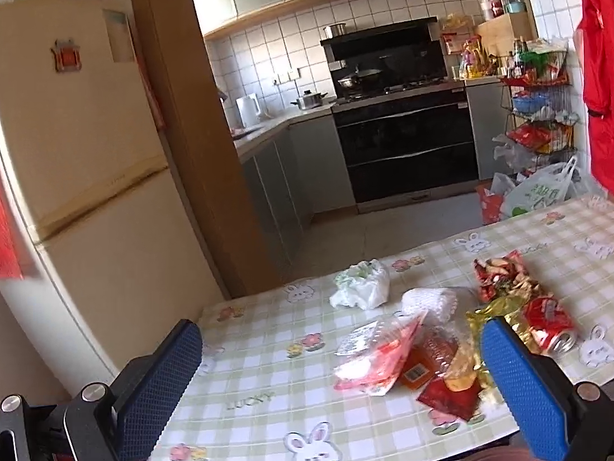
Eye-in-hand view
Of the two sideways gaps around the white wad, is the gap to the left border the larger one?
Answer:
Yes
If the image were mistakenly rotated 180 degrees, which side of centre would the white wad land on, left or right?
Answer:
Left
